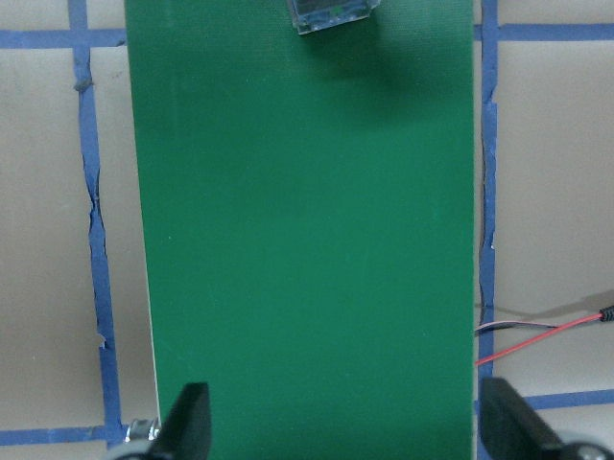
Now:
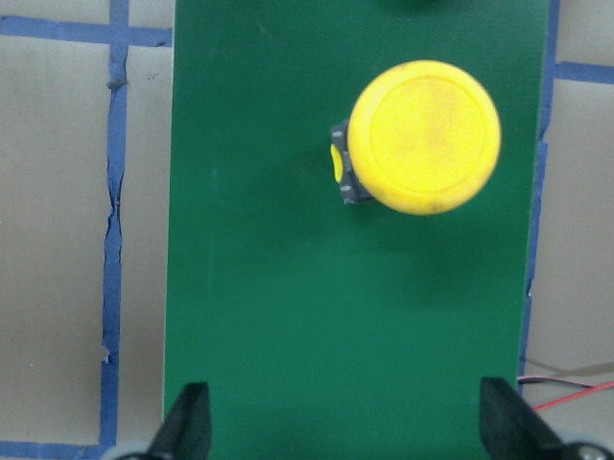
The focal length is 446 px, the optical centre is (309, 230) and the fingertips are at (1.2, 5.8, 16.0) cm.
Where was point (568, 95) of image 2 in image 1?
[513, 55]
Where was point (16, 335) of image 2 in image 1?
[16, 329]
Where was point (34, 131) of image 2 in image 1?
[10, 138]
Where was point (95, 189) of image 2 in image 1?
[74, 187]
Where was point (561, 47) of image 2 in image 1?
[502, 9]
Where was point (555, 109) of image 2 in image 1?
[502, 70]
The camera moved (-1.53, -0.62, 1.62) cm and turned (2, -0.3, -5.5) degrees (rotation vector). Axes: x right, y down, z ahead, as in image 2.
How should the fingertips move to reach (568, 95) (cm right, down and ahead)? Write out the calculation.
Match in image 1: (513, 55)
Lens distortion: small
Corrected for the turn = (513, 55) rotated by (-2, 0.3, 5.5) degrees = (528, 92)
Disparity in x = 528 - 568 = -40 px
Pixels from centre = 528 - 309 = 219 px
Depth = (focal length × move right - pixels from centre × move ahead) / disparity = (446 × (-1.53) - 219 × 1.62) / (-40) = (-682.38 - 354.78) / (-40) = -1037.16 / (-40) = 25.9 cm
Right of the camera = (x - centre x) × depth / focal length = (568 - 309) × 25.9 / 446 = 15.0 cm
Down from the camera = (y - centre y) × depth / focal length = (95 - 230) × 25.9 / 446 = -7.8 cm
Offset = (right, down, depth) - fingertips = (15.0, -7.8, 25.9) - (1.2, 5.8, 16.0) = (13.8, -13.6, 9.9) cm
Between the fingers? no
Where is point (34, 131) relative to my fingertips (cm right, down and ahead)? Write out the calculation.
Match in image 1: (10, 138)
Lens distortion: small
Corrected for the turn = (10, 138) rotated by (-2, 0.3, 5.5) degrees = (25, 127)
Disparity in x = 25 - 34 = -9 px, too small to triangulate
Depth by eye ≈ 24.2 cm
Right of the camera = (x - centre x) × depth / focal length = (34 - 309) × 24.2 / 446 = -14.9 cm
Down from the camera = (y - centre y) × depth / focal length = (131 - 230) × 24.2 / 446 = -5.4 cm
Offset = (right, down, depth) - fingertips = (-14.9, -5.4, 24.2) - (1.2, 5.8, 16.0) = (-16.1, -11.2, 8.2) cm
Between the fingers? no
